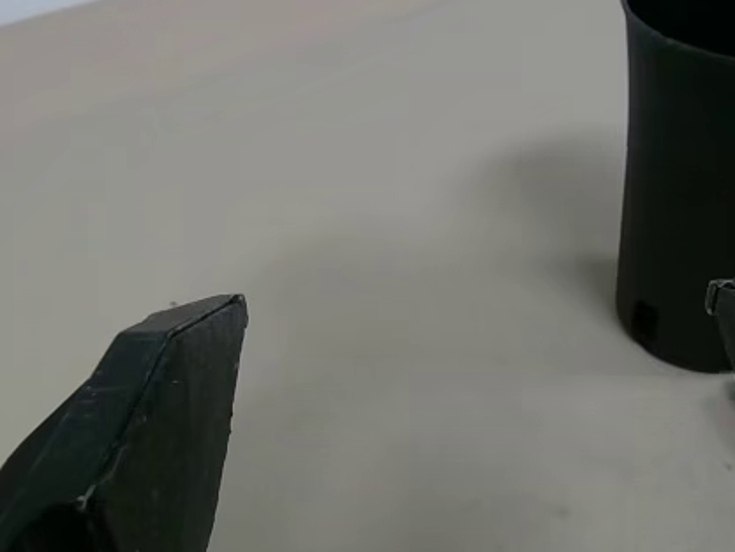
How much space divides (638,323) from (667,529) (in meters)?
0.058

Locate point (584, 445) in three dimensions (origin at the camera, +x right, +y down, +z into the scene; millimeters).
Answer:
(57, 44, 181)

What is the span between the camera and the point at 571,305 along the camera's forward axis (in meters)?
0.215

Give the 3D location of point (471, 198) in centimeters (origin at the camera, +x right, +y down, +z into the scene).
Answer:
(3.9, -2.9, 25.6)

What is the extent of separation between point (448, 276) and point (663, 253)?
2.84 inches

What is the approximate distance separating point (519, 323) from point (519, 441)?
4.1 centimetres

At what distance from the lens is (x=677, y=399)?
0.621ft

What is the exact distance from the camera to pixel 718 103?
0.459 ft

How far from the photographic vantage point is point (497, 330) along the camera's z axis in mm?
210

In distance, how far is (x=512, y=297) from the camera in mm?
220

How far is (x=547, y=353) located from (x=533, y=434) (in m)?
0.028

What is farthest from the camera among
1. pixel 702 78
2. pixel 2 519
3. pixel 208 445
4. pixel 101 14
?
pixel 101 14

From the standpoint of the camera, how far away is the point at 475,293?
0.727 ft

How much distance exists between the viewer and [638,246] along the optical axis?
186 mm

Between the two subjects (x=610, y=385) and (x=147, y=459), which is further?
(x=610, y=385)

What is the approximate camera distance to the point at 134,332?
82mm

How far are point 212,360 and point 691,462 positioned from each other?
13.9 cm

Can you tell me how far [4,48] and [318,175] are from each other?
0.244m

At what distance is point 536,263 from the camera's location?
229 millimetres

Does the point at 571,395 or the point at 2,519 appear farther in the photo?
the point at 571,395

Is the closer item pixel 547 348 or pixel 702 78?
pixel 702 78

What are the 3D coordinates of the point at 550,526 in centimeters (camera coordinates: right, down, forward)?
(4.4, 6.0, 16.7)

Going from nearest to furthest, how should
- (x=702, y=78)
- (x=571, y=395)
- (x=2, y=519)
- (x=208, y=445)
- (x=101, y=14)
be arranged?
1. (x=2, y=519)
2. (x=208, y=445)
3. (x=702, y=78)
4. (x=571, y=395)
5. (x=101, y=14)
